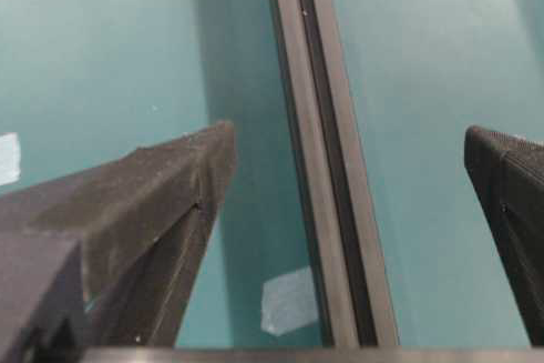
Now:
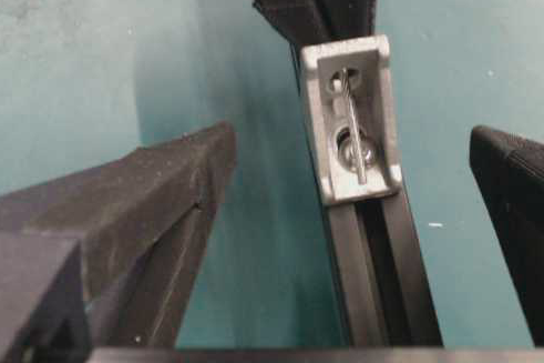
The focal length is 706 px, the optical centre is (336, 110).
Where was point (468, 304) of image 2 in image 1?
[352, 30]
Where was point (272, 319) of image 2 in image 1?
[220, 23]
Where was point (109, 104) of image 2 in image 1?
out of view
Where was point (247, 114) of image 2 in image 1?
out of view
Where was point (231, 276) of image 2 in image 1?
out of view
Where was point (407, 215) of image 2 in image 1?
out of view
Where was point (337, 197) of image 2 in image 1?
out of view
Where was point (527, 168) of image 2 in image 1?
on the gripper
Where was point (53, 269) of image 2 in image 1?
on the gripper
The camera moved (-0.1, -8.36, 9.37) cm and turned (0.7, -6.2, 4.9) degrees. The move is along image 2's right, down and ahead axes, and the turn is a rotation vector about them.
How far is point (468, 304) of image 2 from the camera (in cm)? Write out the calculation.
Same point in image 1: (352, 30)
Lens distortion: small
Without the rotation = (352, 30) rotated by (-0.7, 6.2, -4.9) degrees = (422, 34)
Disparity in y = 34 − 304 = -270 px
Pixels from centre = 34 − 110 = -76 px
Depth = (focal length × move down − pixels from centre × move ahead) ÷ disparity = (706 × (-8.36) − (-76) × 9.37) ÷ (-270) = (-5902.16 − (-712.12)) ÷ (-270) = -5190.04 ÷ (-270) = 19.2 cm
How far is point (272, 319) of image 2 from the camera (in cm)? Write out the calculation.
Same point in image 1: (220, 23)
Lens distortion: small
Without the rotation = (220, 23) rotated by (-0.7, 6.2, -4.9) degrees = (291, 40)
Disparity in y = 40 − 319 = -279 px
Pixels from centre = 40 − 110 = -70 px
Depth = (focal length × move down − pixels from centre × move ahead) ÷ disparity = (706 × (-8.36) − (-70) × 9.37) ÷ (-279) = (-5902.16 − (-655.9)) ÷ (-279) = -5246.26 ÷ (-279) = 18.8 cm
